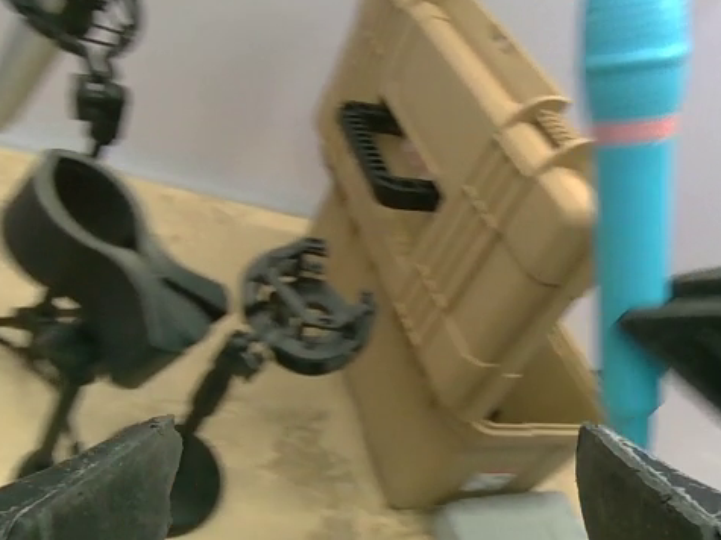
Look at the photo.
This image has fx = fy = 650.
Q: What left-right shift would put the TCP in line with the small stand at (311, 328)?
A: left 65 mm
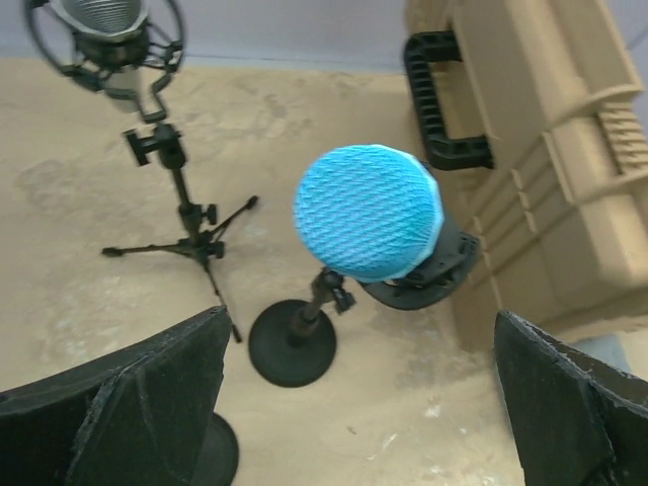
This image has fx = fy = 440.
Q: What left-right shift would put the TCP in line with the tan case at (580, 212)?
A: right 124 mm
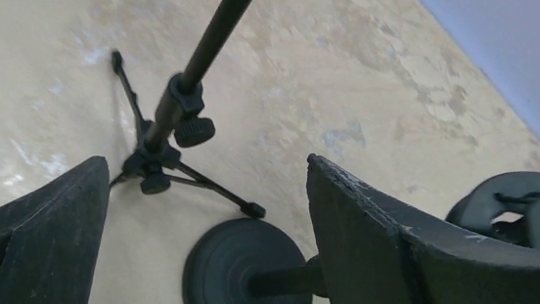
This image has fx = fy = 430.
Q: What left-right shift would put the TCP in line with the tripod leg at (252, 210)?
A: right 39 mm
